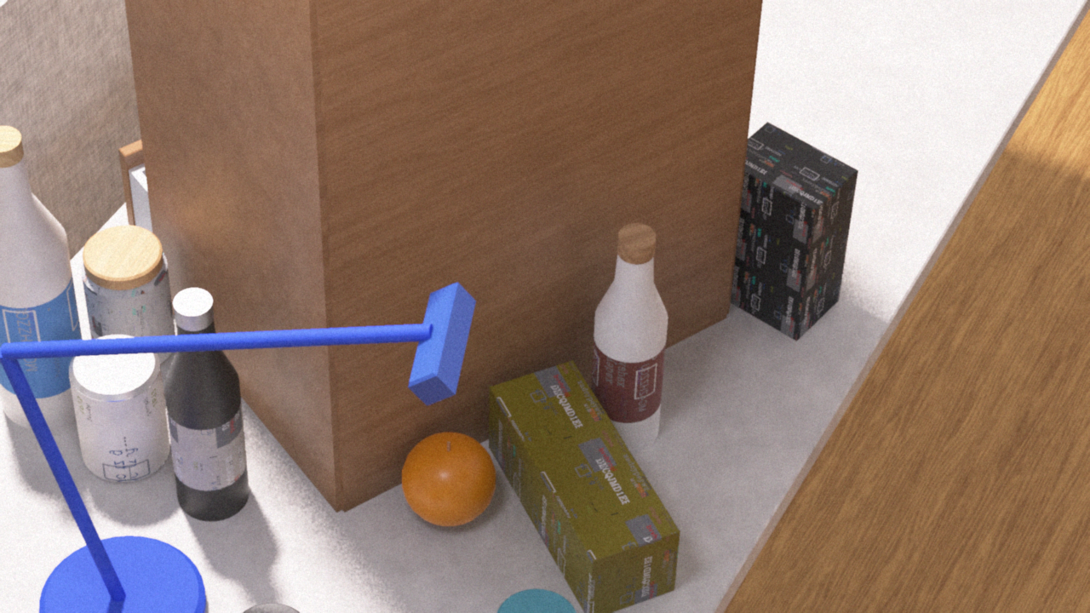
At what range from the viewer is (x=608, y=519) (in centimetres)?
204.8

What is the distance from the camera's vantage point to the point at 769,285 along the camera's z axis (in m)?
2.275

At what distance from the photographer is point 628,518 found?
2050 millimetres

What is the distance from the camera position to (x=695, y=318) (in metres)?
2.283

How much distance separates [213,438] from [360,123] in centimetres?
34.1

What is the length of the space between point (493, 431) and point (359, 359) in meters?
0.186

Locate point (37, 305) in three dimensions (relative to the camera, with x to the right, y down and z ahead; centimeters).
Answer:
(-41.3, -0.1, 209.6)

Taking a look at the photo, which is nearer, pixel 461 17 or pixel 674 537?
pixel 461 17

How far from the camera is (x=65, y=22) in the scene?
2.377 meters

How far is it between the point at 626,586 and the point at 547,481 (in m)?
0.105

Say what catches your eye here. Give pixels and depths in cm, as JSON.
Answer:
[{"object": "bottle", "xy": [631, 341], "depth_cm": 209.9}]

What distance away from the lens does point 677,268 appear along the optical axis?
2217 mm

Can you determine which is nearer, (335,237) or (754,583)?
(335,237)

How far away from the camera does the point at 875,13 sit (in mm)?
2616

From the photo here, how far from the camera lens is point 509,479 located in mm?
2169

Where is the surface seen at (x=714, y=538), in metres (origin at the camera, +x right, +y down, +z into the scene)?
(0.140, 0.192, 2.138)

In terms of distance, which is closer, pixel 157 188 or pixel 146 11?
pixel 146 11

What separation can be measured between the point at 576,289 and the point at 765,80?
0.484 meters
